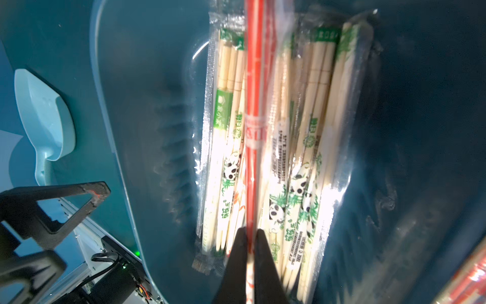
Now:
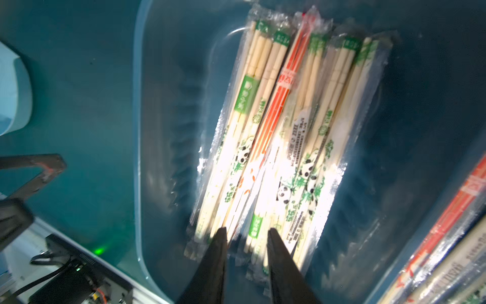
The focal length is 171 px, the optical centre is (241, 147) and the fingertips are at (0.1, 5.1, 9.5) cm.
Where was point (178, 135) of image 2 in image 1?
[171, 154]
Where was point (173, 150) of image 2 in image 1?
[170, 167]
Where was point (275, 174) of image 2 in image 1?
[265, 191]
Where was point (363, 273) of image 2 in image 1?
out of view
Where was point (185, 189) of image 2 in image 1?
[188, 203]
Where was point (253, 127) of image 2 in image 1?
[234, 142]
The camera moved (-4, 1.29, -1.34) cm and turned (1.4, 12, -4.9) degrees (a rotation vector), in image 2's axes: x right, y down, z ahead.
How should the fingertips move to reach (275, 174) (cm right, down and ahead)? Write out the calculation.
Same point in image 1: (265, 191)
Lens distortion: small
With the camera's turn undone = (265, 191) rotated by (-1.4, -12, 4.9) degrees = (225, 196)
Disparity in x = 225 - 275 = -50 px
Pixels from centre = 225 - 241 = -16 px
Depth = (focal length * move right - pixels from centre * move ahead) / disparity = (171 * (-4) - (-16) * (-1.34)) / (-50) = (-684 - 21.44) / (-50) = -705.44 / (-50) = 14.1 cm
Right of the camera = (x - centre x) * depth / focal length = (275 - 241) * 14.1 / 171 = 2.8 cm
Down from the camera = (y - centre y) * depth / focal length = (174 - 147) * 14.1 / 171 = 2.2 cm
From the fingertips = (right, down, depth) - fingertips = (2.8, 2.2, 14.1) - (0.1, 5.1, 9.5) = (2.7, -2.9, 4.6) cm
Between the fingers? no
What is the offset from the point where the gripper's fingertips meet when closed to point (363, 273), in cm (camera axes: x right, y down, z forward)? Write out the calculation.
Same point in image 1: out of view, so can't triangulate
Estimated depth ≈ 11.1 cm
Right of the camera ≈ 7.9 cm
Down from the camera ≈ 7.7 cm
From the fingertips = (right, down, depth) - fingertips = (7.9, 7.7, 11.1) - (0.1, 5.1, 9.5) = (7.8, 2.6, 1.6) cm
Between the fingers? no
